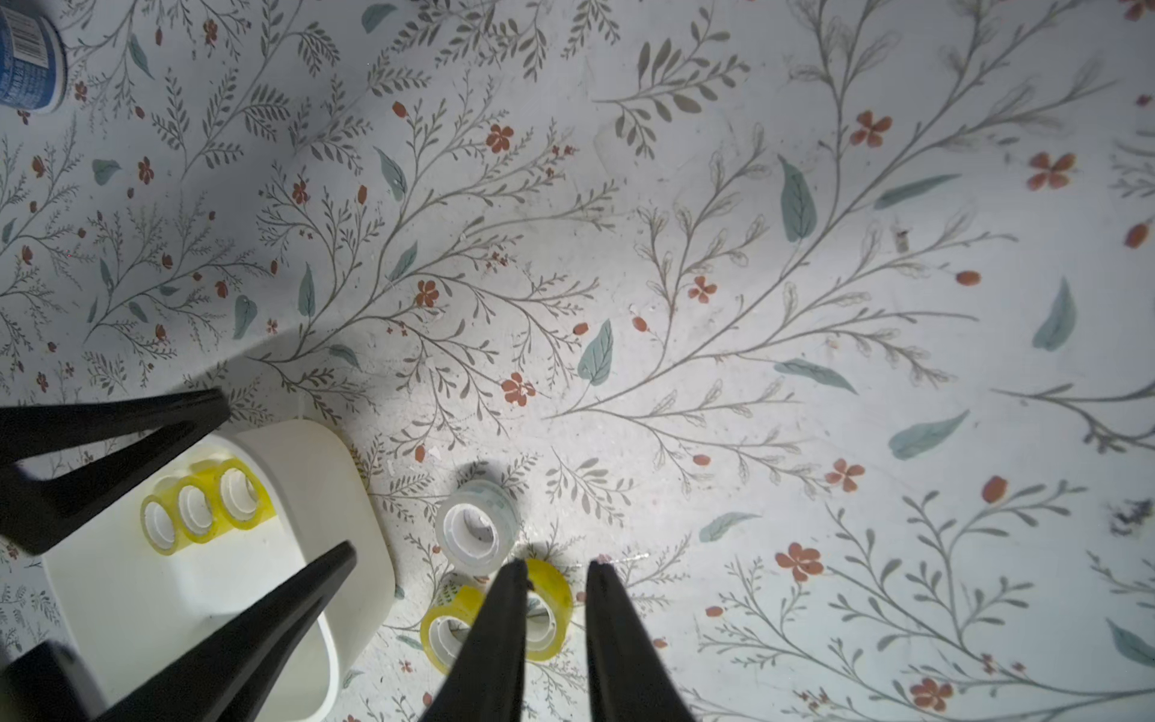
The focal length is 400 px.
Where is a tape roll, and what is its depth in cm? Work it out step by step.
Position in the image: (475, 527)
Endpoints: (446, 555), (511, 499)
Size in pixels = √((511 - 446)² + (555 - 499)²) = 86 px
Actual size ≈ 4.9 cm
Depth = focal length · actual size / size in pixels = 400 · 4.9 / 86 = 22.8 cm
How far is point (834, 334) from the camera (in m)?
0.18
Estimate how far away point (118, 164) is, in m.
0.30
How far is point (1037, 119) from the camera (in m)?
0.15
